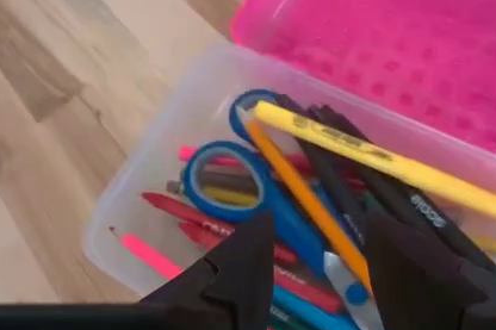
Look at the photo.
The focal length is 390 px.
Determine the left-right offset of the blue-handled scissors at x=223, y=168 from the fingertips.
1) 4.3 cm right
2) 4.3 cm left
2) 4.3 cm left
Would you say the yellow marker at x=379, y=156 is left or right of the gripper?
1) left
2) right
2) right
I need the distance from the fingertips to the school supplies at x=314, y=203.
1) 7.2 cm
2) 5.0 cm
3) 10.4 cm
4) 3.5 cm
1) 7.2 cm
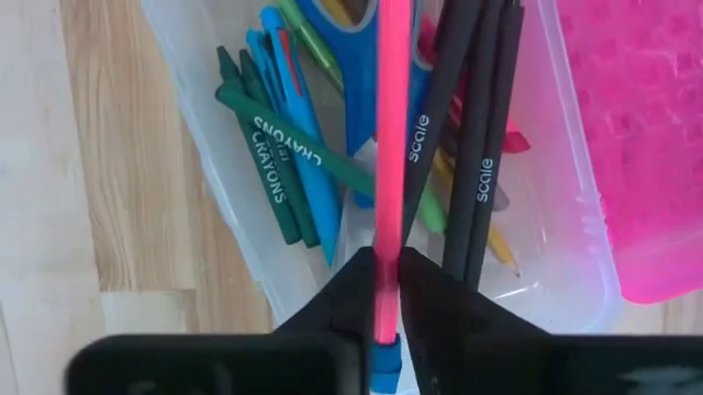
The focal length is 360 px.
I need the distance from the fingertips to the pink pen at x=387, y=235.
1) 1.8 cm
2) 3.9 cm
1) 1.8 cm
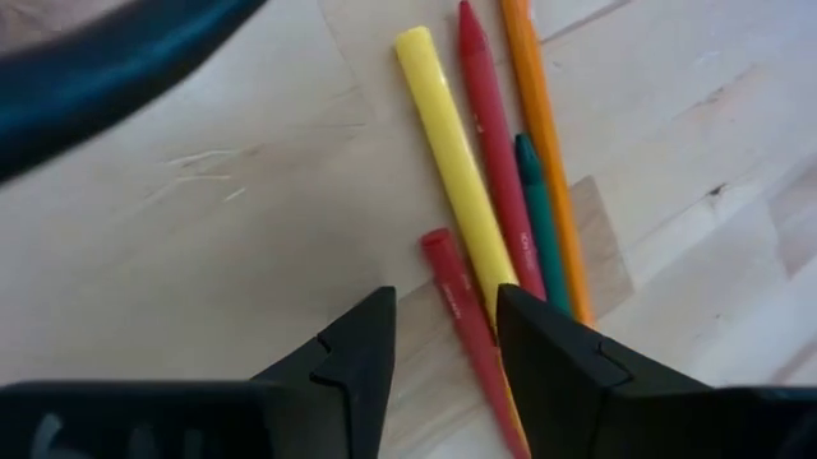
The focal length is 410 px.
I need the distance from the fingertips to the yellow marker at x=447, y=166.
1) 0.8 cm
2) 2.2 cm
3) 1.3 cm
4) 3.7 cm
4) 3.7 cm
